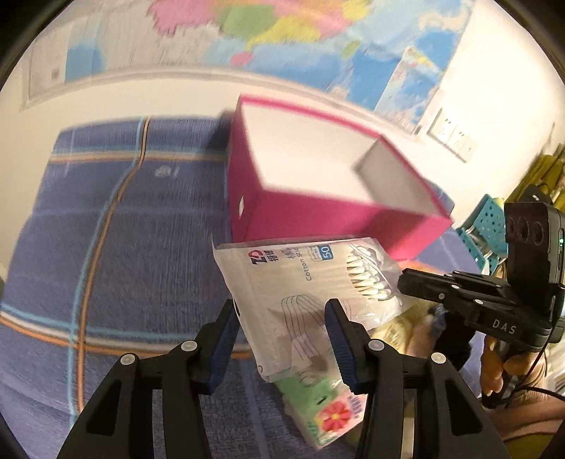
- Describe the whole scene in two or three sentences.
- An open box with a pale interior stands on a dark checked cloth, with a printed plastic packet and other colourful packaging in front of it. Black gripper jaws reach in from the bottom edge, and a hand holds another black device at the right. A colourful map hangs on the wall behind.
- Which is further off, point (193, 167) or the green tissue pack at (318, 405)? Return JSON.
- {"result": "point (193, 167)"}
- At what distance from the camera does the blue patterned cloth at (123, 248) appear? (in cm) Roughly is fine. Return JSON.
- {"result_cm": 18}
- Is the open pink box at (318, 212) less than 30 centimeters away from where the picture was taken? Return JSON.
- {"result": true}
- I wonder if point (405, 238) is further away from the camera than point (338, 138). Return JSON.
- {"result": false}
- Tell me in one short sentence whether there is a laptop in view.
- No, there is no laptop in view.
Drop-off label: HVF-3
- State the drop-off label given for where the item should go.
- HVF-3
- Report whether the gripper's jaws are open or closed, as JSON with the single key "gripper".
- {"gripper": "open"}
